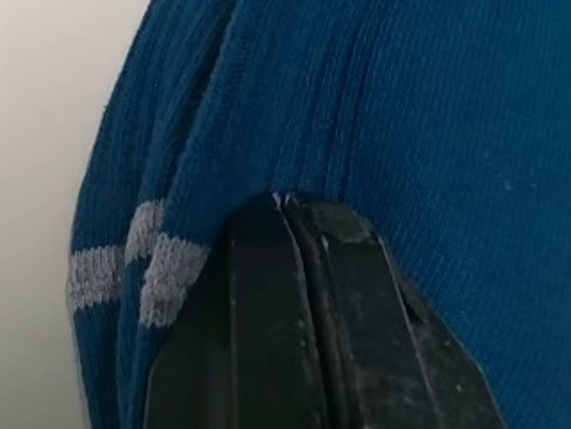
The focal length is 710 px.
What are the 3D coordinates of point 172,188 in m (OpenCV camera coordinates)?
(-0.014, -0.003, 0.086)

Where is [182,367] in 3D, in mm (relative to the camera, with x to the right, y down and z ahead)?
(-10, 14, 66)

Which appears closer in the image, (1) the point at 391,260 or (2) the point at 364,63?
(1) the point at 391,260

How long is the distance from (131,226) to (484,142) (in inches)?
2.07

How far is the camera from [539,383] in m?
0.097

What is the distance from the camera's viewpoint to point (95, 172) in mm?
100

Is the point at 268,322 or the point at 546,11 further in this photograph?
the point at 546,11

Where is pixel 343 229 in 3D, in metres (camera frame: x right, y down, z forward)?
(0.006, 0.002, 0.079)

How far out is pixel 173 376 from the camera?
0.066m

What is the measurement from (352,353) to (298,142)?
1.56 inches

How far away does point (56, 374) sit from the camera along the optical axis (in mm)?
97

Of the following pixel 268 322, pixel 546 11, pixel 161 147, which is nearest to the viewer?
pixel 268 322

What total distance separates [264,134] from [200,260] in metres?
0.021

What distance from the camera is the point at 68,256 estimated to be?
101 millimetres

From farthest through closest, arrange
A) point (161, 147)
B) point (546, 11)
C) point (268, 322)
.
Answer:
point (546, 11)
point (161, 147)
point (268, 322)

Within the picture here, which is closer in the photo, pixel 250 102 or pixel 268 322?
pixel 268 322

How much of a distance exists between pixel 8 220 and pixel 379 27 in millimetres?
62

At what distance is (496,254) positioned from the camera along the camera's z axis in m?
0.101

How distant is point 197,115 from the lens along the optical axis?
0.301 ft

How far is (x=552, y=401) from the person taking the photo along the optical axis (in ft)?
0.321

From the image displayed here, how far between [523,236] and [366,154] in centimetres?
2.5

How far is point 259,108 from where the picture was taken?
0.094 m
